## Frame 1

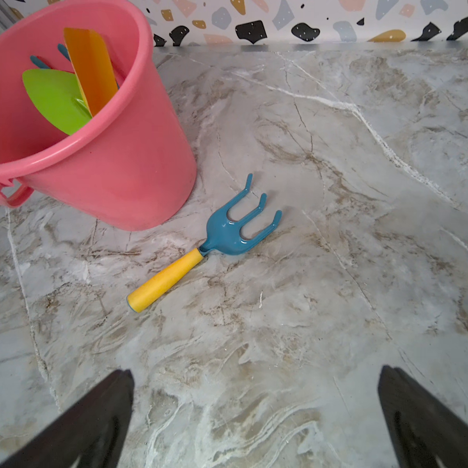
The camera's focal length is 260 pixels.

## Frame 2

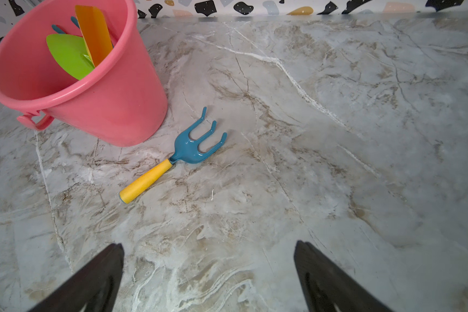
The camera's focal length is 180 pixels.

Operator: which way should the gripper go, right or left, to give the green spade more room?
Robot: right
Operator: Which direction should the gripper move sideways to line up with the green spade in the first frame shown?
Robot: left
